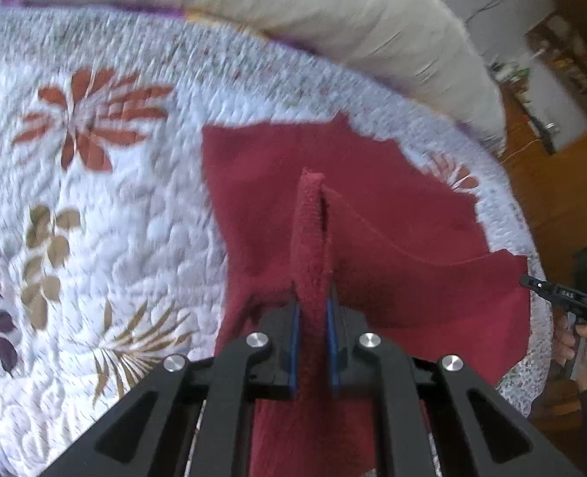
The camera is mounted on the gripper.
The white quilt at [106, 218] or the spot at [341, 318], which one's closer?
spot at [341, 318]

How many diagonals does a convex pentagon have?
A convex pentagon has five diagonals.

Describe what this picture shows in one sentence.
A black gripper reaches toward a dark red garment lying on a white floral quilt, with a cream pillow behind it and a second gripper at the right edge.

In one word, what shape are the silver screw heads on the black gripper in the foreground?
Round

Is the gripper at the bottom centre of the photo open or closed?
It is mostly closed, with only a narrow gap between its fingers.

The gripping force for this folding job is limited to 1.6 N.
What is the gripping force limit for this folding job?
1.6 N

